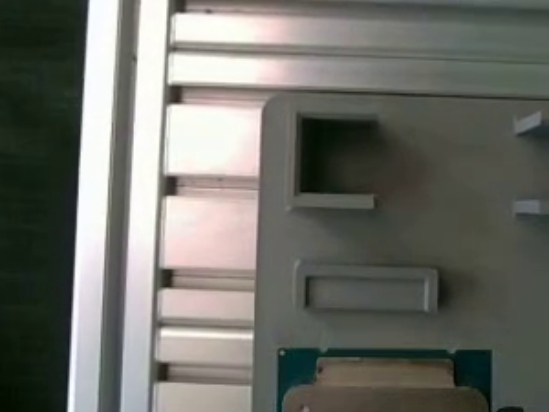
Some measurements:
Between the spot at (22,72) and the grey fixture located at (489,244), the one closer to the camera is the grey fixture located at (489,244).
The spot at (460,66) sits 308 mm from the camera.
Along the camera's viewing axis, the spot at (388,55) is 311 mm out.
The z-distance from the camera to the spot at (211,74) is 319 mm.
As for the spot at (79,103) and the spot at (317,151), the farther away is the spot at (79,103).
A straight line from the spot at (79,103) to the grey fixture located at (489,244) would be 1008 mm long.
